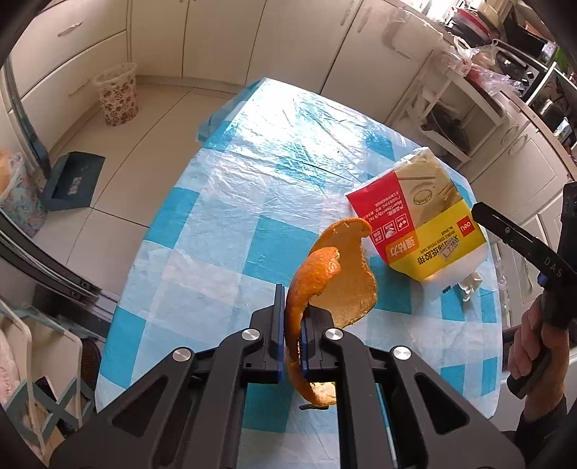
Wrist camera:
What's the depth of the point at (343, 117) in this frame, in centimetres? Answer: 31.6cm
What's the depth of the point at (399, 124) in this frame, in centimetres? Answer: 86.7cm
What's the depth of the point at (405, 230) in this frame, in centimetres? Answer: 18.0cm
